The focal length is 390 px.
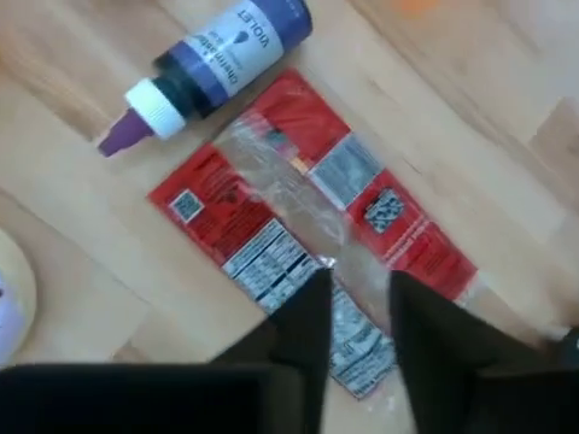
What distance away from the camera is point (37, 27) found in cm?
20.7

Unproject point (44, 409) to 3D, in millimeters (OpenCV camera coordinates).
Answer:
(-23, 18, 38)

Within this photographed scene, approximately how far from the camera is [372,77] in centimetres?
22.5

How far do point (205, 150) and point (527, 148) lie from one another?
196 mm

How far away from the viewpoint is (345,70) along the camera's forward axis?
0.734ft

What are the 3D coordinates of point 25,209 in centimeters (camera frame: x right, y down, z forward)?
(-13.0, -0.4, 20.5)

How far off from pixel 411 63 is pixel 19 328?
0.800 feet

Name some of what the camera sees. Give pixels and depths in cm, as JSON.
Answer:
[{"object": "violet bottle", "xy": [209, 66], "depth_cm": 18.5}, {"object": "red food packet", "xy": [300, 223], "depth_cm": 21.9}]

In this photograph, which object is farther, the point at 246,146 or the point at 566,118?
the point at 566,118

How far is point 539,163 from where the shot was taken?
9.28 inches

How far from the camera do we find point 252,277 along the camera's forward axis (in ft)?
0.708

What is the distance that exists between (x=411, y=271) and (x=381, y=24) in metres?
0.147

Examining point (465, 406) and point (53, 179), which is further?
point (53, 179)

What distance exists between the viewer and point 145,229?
0.692 feet

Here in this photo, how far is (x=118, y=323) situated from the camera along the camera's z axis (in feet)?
0.685

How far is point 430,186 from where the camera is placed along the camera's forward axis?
0.747 feet

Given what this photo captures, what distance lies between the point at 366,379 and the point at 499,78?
201mm

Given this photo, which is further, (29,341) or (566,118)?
(566,118)
